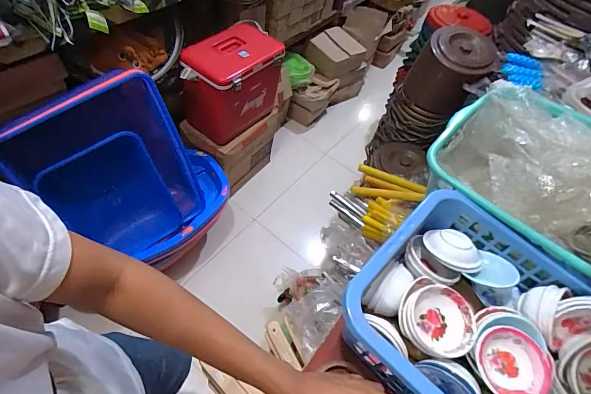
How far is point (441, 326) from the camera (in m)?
0.487
